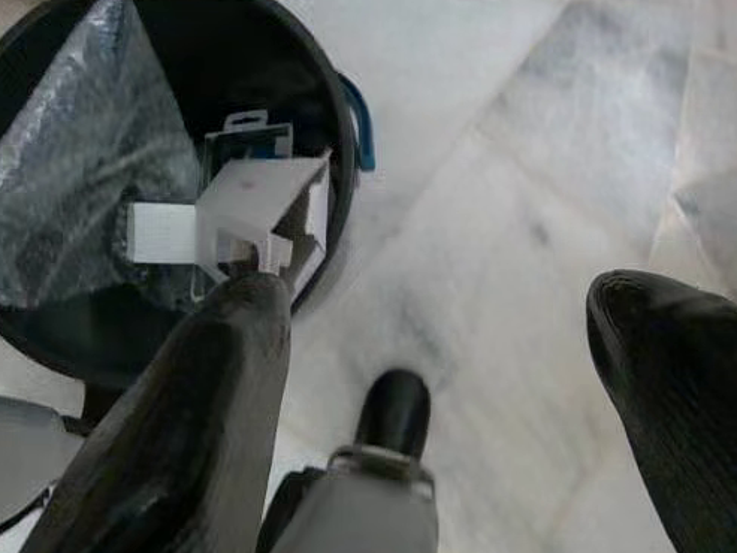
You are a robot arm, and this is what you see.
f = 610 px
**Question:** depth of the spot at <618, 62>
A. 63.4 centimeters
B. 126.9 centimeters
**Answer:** A

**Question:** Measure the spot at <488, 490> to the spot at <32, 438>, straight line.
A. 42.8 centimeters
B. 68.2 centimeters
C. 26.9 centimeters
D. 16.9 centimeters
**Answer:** A

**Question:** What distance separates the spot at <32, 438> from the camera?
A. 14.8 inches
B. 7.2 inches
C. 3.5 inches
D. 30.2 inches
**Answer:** A

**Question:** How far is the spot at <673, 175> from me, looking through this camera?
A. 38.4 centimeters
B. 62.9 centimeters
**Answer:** B

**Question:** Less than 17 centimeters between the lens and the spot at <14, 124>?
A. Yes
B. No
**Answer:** B

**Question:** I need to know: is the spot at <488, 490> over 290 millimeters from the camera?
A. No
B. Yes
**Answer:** B

